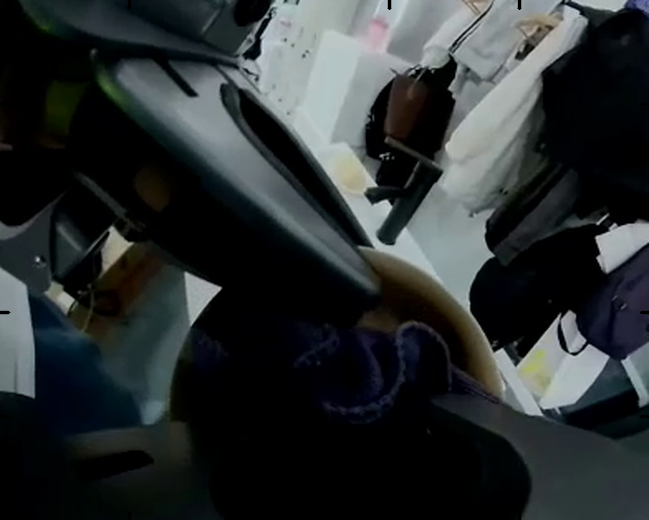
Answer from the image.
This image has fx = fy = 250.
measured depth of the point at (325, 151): 63.3 cm
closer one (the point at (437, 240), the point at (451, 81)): the point at (451, 81)
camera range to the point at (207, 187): 5.0 cm
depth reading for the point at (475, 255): 105.5 cm
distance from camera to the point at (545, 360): 53.7 cm
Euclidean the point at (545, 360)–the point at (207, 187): 89.2 cm
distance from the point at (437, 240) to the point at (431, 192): 26.8 cm
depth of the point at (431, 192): 124.9 cm
